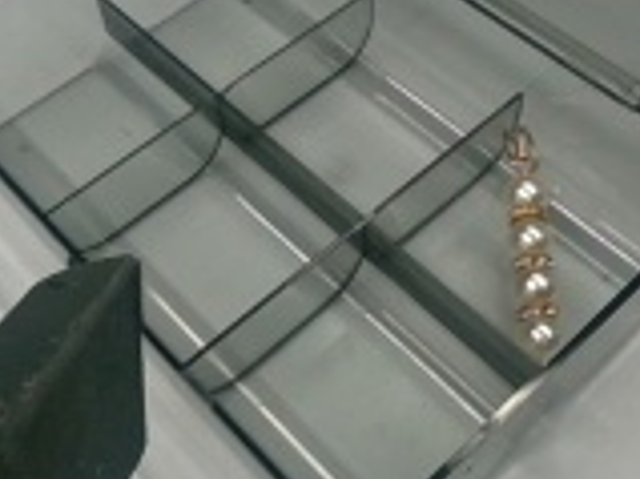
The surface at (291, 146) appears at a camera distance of 25.7 centimeters.
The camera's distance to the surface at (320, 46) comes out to 26.3 centimeters.
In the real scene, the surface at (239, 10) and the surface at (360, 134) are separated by 7.0 centimeters, point to point.
